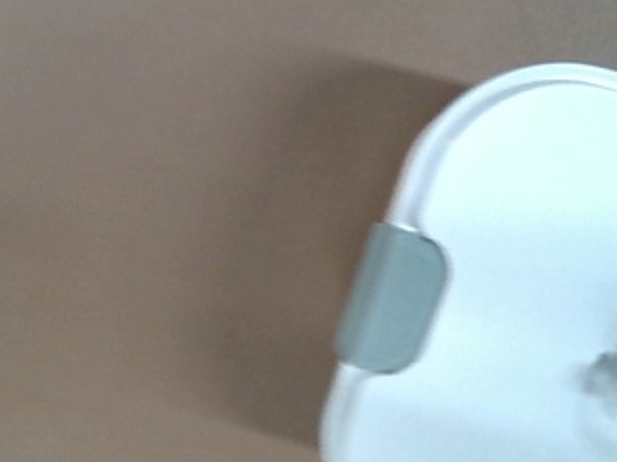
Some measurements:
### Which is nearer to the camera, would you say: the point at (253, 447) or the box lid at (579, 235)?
the box lid at (579, 235)

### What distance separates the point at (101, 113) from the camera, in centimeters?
45.7 cm

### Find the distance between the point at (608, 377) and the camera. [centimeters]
35.4 cm

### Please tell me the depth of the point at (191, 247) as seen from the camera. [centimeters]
47.8 cm

